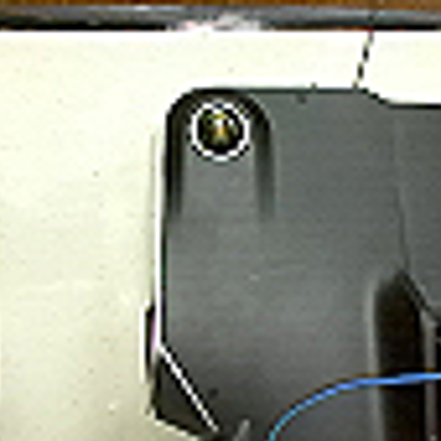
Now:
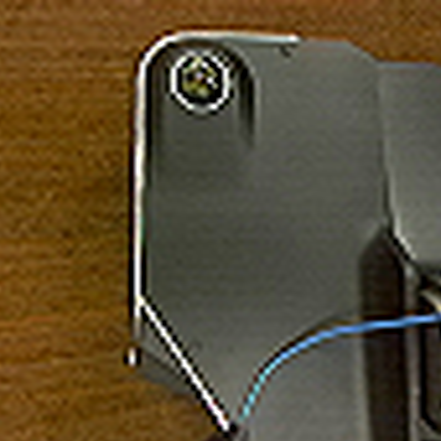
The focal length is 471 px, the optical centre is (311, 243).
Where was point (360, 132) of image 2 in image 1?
[376, 177]
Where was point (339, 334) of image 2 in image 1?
[357, 386]
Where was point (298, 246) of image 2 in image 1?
[315, 292]
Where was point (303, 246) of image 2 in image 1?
[320, 292]
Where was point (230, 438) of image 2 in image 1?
on the gripper
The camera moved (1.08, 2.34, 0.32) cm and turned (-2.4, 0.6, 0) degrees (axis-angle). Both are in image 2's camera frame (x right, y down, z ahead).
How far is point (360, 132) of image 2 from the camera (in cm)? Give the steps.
Match in image 1: (376, 177)
Lens distortion: small
Without the rotation = (376, 177) rotated by (2.4, -0.6, 0) degrees = (371, 157)
Disparity in y = 157 − 132 = 25 px
Pixels from centre = 157 − 243 = -86 px
Depth = (focal length × move down − pixels from centre × move ahead) ÷ disparity = (471 × 2.34 − (-86) × 0.32) ÷ 25 = (1102.14 − (-27.52)) ÷ 25 = 1129.66 ÷ 25 = 45.2 cm
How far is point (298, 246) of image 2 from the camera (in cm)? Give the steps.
Match in image 1: (315, 292)
Lens distortion: small
Without the rotation = (315, 292) rotated by (2.4, -0.6, 0) degrees = (310, 272)
Disparity in y = 272 − 246 = 26 px
Pixels from centre = 272 − 243 = 29 px
Depth = (focal length × move down − pixels from centre × move ahead) ÷ disparity = (471 × 2.34 − 29 × 0.32) ÷ 26 = (1102.14 − 9.28) ÷ 26 = 1092.86 ÷ 26 = 42.0 cm
